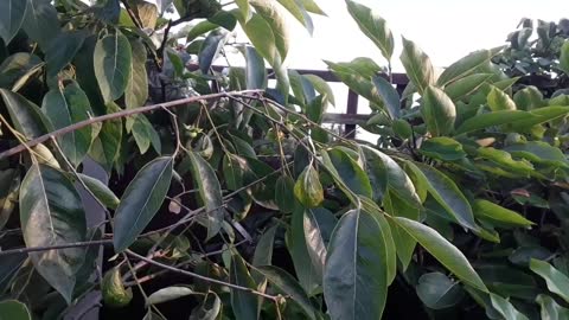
From where the picture was taken, the thin twig @ (x=200, y=276) is about 1.2 meters away.
The green leaf @ (x=52, y=225) lies at roughly 1.1 meters from the camera.
The actual distance between the thin twig @ (x=200, y=276) and the green fruit @ (x=115, y=289) is close to 0.1 meters.
The photo places the green fruit @ (x=115, y=289) at a depth of 1.2 meters.
Comparing the surface at (x=11, y=236) and the surface at (x=552, y=183), the smaller distance from the camera belongs to the surface at (x=11, y=236).
From the viewpoint of this photo, the surface at (x=440, y=130) is 1.5 meters away.
The photo places the surface at (x=279, y=258) at a depth of 1.8 meters.
